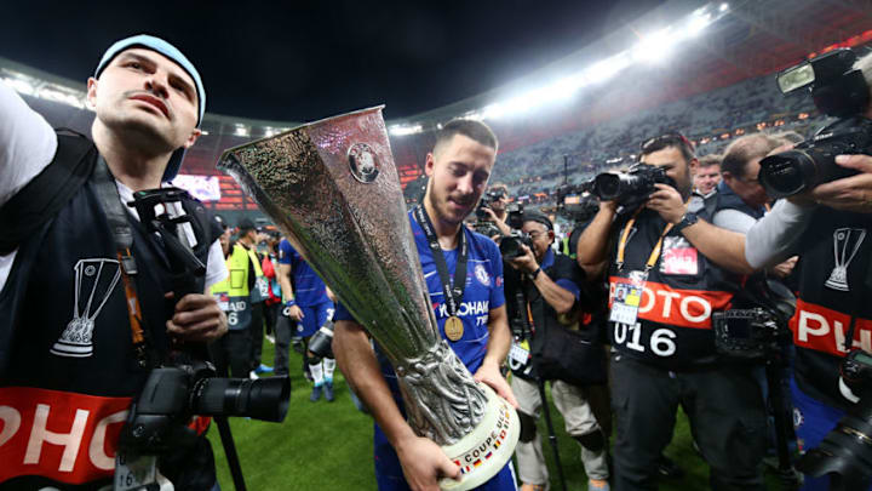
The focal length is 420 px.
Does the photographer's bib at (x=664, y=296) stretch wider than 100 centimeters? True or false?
False
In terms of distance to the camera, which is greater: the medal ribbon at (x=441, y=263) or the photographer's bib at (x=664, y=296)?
The photographer's bib
